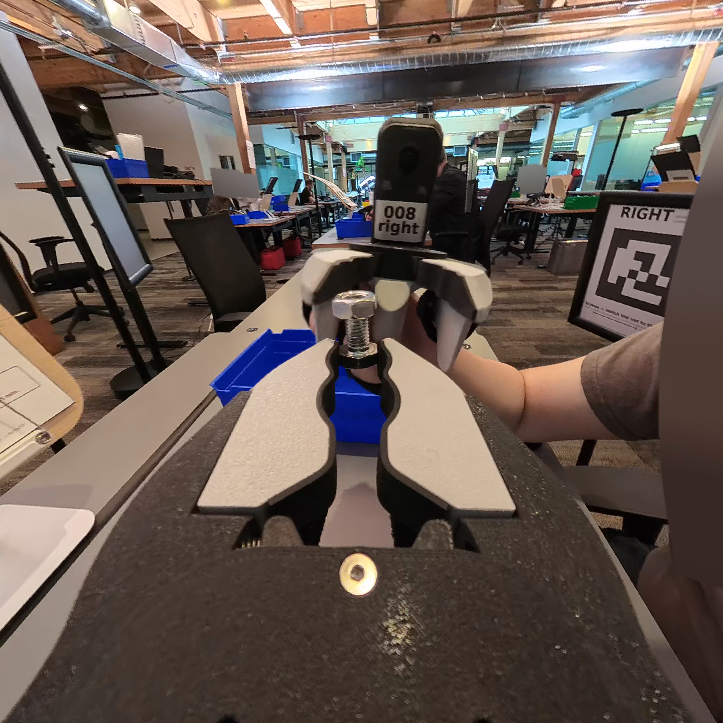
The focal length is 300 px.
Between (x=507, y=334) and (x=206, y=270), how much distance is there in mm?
2137

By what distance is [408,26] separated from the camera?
4097 mm

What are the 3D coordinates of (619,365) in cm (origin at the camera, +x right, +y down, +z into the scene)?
(27.4, 0.4, 32.2)

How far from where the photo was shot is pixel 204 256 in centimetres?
133.8

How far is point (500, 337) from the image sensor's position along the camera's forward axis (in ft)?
7.777

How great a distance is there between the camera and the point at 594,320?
2.446 feet

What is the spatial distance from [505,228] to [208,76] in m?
5.028

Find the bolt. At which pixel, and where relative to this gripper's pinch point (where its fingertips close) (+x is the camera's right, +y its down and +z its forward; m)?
(355, 332), offset (-0.002, -0.004, -0.022)

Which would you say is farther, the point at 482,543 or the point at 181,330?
the point at 181,330

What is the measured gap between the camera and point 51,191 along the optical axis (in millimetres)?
1415

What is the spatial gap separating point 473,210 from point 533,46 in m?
4.331

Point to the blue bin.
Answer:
(273,365)

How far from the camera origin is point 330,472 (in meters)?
0.072

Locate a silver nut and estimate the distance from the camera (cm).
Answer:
(354, 304), 11.6 cm

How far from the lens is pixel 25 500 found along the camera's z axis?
1.316 feet

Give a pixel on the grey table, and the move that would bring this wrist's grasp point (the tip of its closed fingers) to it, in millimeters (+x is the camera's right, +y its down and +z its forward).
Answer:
[129, 438], offset (-381, 135, 355)

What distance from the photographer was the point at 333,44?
447.4 cm

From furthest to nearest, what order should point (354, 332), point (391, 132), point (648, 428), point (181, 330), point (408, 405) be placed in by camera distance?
point (181, 330) → point (648, 428) → point (391, 132) → point (354, 332) → point (408, 405)

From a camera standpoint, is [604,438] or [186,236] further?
[186,236]

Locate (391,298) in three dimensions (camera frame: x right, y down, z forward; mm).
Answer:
(21, -45, 217)

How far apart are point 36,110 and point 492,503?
21.444 feet
